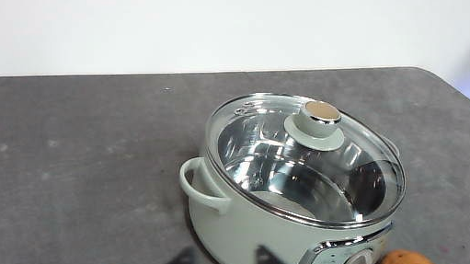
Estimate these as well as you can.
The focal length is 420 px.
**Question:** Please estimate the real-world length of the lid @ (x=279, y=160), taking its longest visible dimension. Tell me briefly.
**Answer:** The estimate for the length of the lid @ (x=279, y=160) is 23.5 cm.

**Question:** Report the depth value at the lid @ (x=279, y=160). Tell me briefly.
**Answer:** The lid @ (x=279, y=160) has a depth from the camera of 57.3 cm.

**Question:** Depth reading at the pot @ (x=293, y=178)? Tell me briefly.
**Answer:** Seen from the camera, the pot @ (x=293, y=178) lies at a depth of 58.3 cm.

